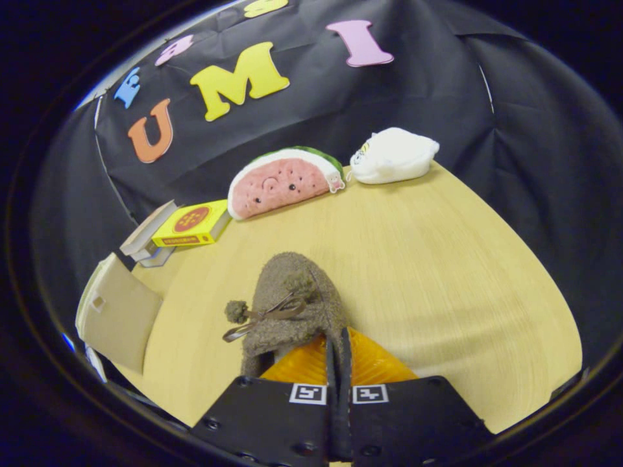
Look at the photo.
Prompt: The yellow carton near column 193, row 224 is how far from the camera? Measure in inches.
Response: 21.4 in

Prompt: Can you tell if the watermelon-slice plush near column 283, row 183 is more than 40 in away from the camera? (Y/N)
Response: N

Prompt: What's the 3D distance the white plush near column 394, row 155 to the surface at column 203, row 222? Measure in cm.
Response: 52.0 cm

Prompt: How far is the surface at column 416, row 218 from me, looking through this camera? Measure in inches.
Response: 12.5 in

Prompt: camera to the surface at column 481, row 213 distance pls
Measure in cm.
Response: 26.3 cm

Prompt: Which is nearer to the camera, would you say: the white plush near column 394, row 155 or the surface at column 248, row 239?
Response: the white plush near column 394, row 155

